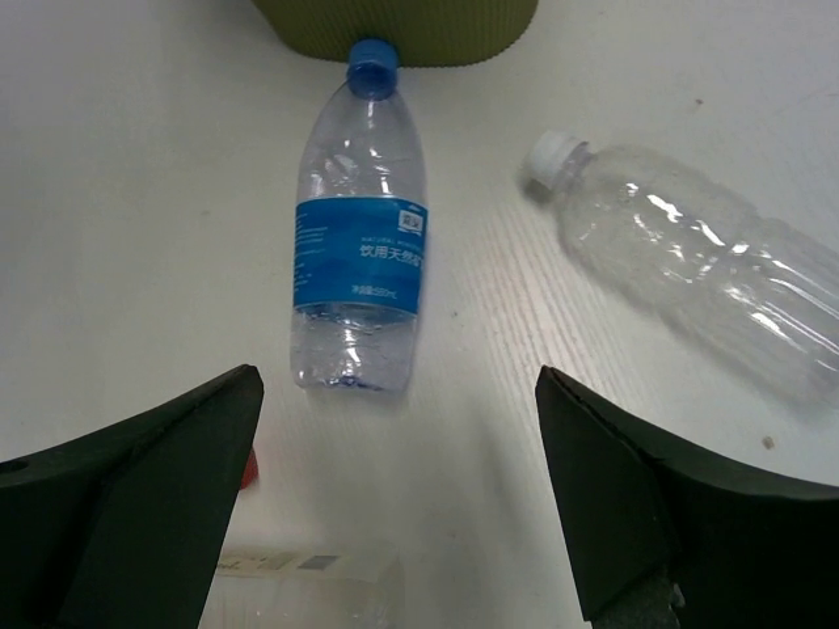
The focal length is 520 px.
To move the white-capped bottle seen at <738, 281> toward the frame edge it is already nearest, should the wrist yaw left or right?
left
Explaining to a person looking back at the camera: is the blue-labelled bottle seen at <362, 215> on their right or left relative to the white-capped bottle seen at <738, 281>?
right
